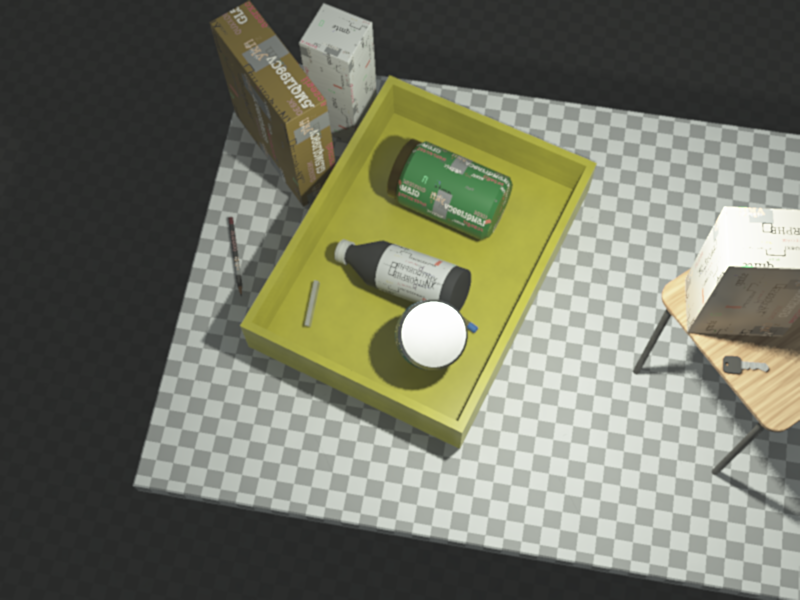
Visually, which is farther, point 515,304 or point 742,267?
point 515,304

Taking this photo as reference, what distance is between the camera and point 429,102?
1498 millimetres

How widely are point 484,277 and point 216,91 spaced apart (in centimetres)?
112.2

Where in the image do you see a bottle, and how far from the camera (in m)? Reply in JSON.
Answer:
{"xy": [406, 272], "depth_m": 1.399}

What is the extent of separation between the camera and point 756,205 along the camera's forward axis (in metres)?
1.51

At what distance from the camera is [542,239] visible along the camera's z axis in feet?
4.89

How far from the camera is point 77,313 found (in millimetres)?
2201

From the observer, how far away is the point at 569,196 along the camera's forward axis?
1.51m

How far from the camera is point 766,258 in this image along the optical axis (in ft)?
3.37

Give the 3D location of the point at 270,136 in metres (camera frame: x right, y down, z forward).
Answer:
(-0.166, -0.209, 1.442)

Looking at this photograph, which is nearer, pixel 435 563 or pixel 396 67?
pixel 435 563

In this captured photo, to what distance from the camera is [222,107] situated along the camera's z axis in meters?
2.37

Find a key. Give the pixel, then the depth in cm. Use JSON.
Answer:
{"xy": [740, 365], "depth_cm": 116.7}

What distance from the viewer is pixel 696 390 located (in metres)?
1.41

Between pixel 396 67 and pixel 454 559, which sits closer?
pixel 454 559

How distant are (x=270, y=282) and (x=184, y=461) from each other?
0.24 meters

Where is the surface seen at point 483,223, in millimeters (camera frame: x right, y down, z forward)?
(105, -97, 1425)

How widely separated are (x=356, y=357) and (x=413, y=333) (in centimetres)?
11.9

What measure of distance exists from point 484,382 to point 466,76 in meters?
1.20
